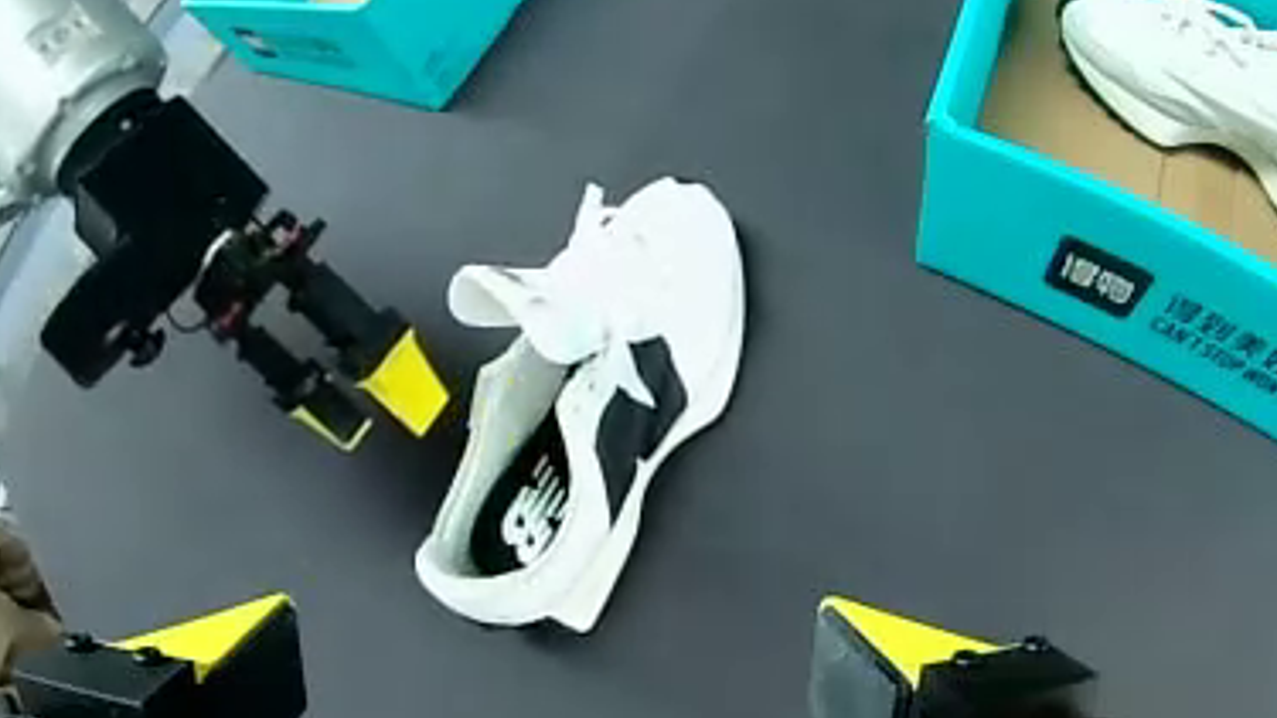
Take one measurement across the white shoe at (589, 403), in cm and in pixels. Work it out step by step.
True size ≈ 14.0 cm
Endpoints: (475, 389), (712, 419)
Size in pixels = √((712 - 475)² + (419 - 389)²) = 239 px
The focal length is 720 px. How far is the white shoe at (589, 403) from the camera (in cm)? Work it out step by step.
Depth = focal length · true size / size in pixels = 720 · 14.0 / 239 = 42.2 cm
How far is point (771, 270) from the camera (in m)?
0.448
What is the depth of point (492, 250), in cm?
54.0
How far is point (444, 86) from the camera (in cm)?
60.6
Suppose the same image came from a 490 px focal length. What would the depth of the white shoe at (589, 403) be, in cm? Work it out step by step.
Depth = focal length · true size / size in pixels = 490 · 14.0 / 239 = 28.7 cm
